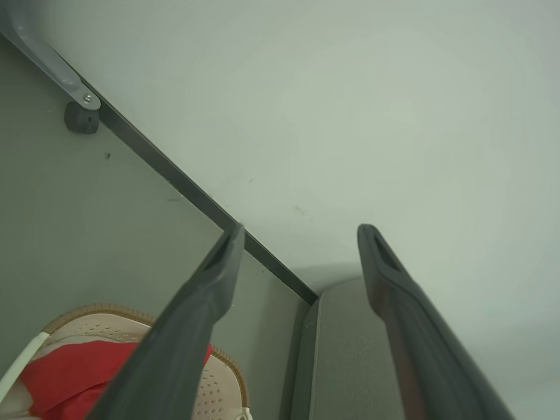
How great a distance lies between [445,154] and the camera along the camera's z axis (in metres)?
0.532

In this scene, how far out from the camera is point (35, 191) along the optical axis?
0.464 metres

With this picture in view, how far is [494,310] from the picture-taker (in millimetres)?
746

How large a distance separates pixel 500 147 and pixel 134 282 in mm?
726

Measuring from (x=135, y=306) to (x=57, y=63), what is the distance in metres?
0.452

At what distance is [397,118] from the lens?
1.681 feet

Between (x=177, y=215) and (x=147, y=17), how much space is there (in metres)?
0.380

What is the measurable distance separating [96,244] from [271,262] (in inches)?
16.86

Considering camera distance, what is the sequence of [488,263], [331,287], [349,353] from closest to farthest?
[349,353] → [488,263] → [331,287]

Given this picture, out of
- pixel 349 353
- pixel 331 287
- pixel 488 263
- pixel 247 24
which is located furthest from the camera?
pixel 331 287

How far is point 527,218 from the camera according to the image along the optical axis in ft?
1.858

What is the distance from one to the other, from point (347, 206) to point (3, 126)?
25.45 inches

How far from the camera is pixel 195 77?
21.08 inches

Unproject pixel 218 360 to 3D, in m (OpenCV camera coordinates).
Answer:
(-0.093, 0.230, 0.424)

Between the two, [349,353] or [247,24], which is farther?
[349,353]

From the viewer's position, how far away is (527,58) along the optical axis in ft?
1.356

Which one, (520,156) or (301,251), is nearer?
(520,156)

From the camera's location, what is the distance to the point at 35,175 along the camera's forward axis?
18.71 inches

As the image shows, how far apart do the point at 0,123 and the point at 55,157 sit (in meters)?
0.088

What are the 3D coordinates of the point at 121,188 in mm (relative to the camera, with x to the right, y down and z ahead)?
(-317, -42, 585)

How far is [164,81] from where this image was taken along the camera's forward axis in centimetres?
54.9

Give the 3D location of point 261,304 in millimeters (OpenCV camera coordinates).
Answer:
(-48, 248, 732)

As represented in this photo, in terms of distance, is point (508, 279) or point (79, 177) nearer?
point (79, 177)
